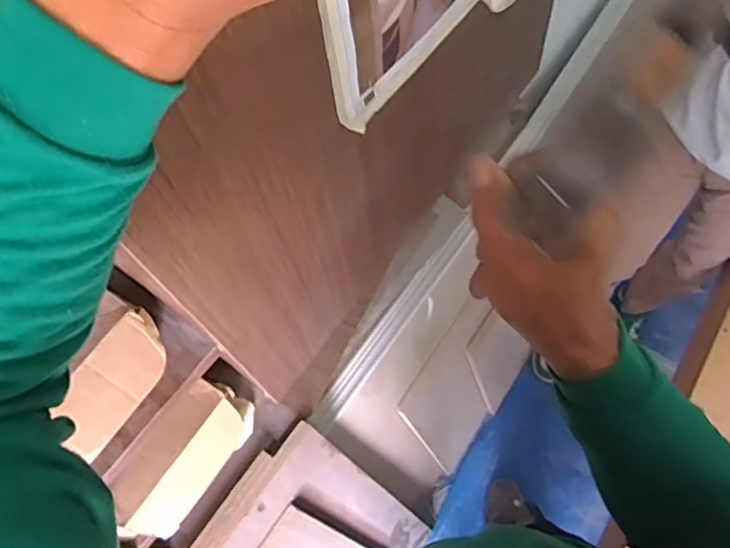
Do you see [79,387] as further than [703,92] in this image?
No

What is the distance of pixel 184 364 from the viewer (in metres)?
0.686

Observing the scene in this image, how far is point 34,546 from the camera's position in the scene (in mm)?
228

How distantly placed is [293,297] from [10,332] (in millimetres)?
515

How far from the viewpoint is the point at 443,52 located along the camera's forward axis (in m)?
0.762

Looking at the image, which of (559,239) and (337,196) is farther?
(337,196)

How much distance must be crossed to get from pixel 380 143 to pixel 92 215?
0.547m

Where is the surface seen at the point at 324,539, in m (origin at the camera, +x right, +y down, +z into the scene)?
(-0.071, 0.472, 1.075)

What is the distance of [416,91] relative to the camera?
2.474 feet

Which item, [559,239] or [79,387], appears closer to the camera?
[559,239]

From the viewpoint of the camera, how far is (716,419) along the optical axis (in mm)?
1035

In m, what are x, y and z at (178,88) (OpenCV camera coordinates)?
(-0.076, -0.075, 0.242)

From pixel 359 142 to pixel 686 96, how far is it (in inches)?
22.29

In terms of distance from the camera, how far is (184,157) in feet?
1.503

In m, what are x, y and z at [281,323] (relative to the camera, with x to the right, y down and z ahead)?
(-0.108, 0.064, 0.782)

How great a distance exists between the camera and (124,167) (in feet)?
0.792

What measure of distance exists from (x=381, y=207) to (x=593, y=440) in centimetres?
49.3

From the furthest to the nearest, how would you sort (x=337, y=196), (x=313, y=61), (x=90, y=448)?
1. (x=337, y=196)
2. (x=90, y=448)
3. (x=313, y=61)

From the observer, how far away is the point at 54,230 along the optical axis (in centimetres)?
24.1

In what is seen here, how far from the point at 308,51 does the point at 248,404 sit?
54.6 centimetres

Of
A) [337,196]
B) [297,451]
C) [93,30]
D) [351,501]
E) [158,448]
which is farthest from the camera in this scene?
[351,501]

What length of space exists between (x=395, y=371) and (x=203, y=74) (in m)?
0.898

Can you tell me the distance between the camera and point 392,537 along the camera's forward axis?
1.329 meters
